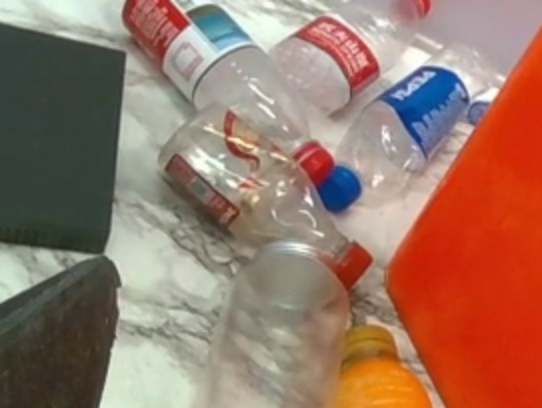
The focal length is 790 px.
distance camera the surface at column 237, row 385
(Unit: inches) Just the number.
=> 16.4
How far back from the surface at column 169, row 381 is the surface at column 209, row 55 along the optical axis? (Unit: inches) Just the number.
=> 4.0
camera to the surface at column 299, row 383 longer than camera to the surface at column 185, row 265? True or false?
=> False
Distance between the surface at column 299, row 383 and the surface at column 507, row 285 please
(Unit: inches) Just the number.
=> 5.0
